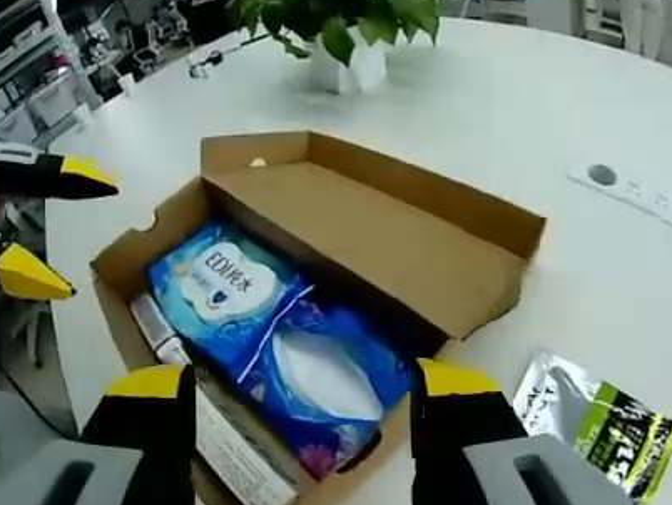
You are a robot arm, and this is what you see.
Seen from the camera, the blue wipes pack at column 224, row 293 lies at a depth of 291mm.
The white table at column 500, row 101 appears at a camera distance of 476mm.
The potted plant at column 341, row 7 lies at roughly 442mm from the camera.
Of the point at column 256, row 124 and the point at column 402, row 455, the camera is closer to the point at column 402, row 455.
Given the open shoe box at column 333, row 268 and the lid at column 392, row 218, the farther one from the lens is the lid.
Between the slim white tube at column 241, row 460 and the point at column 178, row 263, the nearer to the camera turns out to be the slim white tube at column 241, row 460.
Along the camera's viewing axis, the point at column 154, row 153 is 636mm out.
